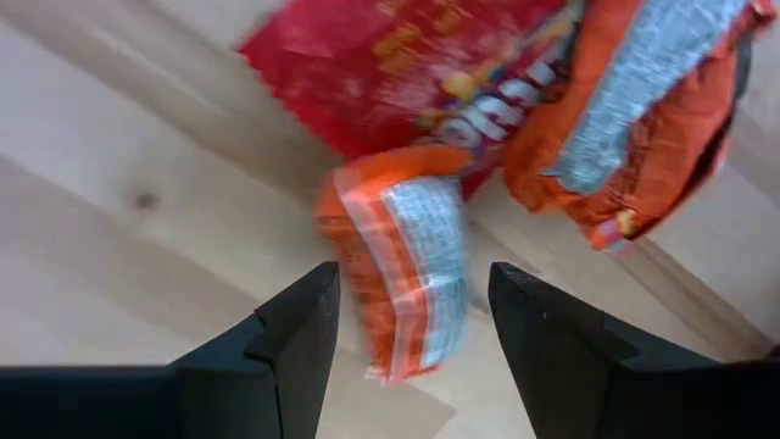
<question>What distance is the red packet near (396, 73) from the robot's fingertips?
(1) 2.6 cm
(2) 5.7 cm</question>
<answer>(2) 5.7 cm</answer>
